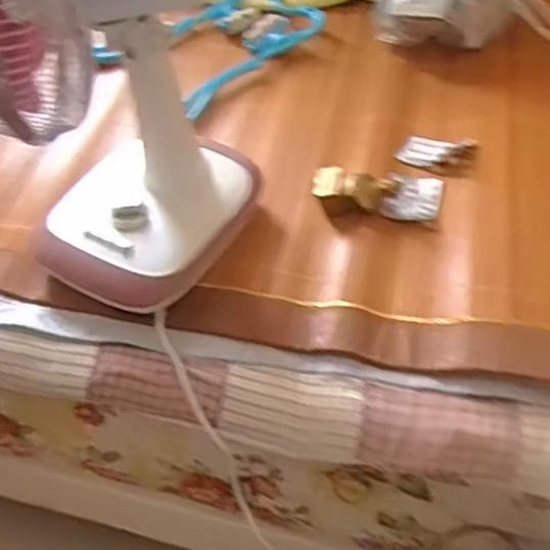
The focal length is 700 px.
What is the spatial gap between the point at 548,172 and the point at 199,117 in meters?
0.460

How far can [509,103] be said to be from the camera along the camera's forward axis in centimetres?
96.5

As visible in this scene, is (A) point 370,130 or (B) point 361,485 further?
(A) point 370,130

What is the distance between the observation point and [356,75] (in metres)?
1.057

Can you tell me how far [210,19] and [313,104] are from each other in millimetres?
286

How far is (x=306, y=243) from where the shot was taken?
828mm

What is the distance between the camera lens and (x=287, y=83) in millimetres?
1049

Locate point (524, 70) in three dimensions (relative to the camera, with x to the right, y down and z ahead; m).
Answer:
(0.356, -0.294, 1.009)

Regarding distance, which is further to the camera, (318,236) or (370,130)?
(370,130)

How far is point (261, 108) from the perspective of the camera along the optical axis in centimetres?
100.7

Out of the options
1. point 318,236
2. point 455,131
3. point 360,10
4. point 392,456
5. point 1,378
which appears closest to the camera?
point 392,456

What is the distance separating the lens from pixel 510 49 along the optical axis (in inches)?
41.46

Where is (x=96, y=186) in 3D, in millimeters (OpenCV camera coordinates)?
(-217, -107, 836)

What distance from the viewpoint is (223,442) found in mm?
728

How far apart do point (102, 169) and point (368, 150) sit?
13.83 inches

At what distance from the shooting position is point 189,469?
81.2 centimetres

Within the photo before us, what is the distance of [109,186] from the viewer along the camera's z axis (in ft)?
2.700

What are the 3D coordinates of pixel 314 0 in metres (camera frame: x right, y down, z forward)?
(0.073, -0.501, 1.246)

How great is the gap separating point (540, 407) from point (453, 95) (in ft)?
1.608

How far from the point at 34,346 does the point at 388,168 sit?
0.488 metres

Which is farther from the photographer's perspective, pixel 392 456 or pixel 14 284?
pixel 14 284

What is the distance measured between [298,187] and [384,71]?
29.6cm

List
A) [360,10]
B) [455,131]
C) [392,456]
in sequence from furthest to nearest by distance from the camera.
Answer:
[360,10] > [455,131] > [392,456]
